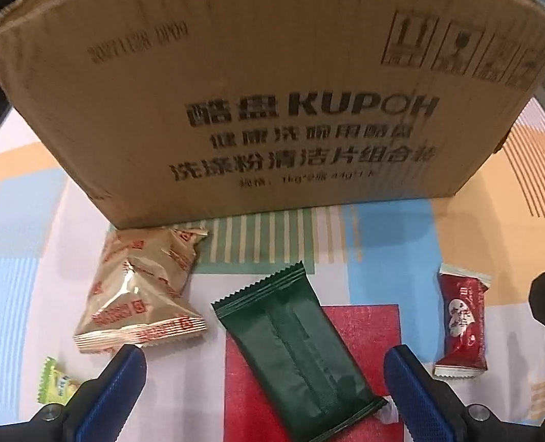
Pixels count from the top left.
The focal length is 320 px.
[request] Does point (128, 37) appear closer to the camera than point (137, 286) in this picture?
A. No
B. Yes
[reply] B
[request] Quick one: depth of point (268, 25)?
A. 83 mm
B. 38 mm
C. 8 mm
D. 17 mm
[reply] A
[request] Which is closer to where the photo was taken from, point (221, 379) or point (127, 356)?
A. point (221, 379)
B. point (127, 356)
[reply] B
[request] Is the separation between point (22, 231) and the camera under 400 mm?
A. Yes
B. No
[reply] A
[request] Please report the distance between the lens and point (325, 145).
A. 68 mm
B. 141 mm
[reply] B
[request] Give me the direct distance from point (221, 379) to point (325, 145).
A. 59 mm
B. 128 mm
[reply] B
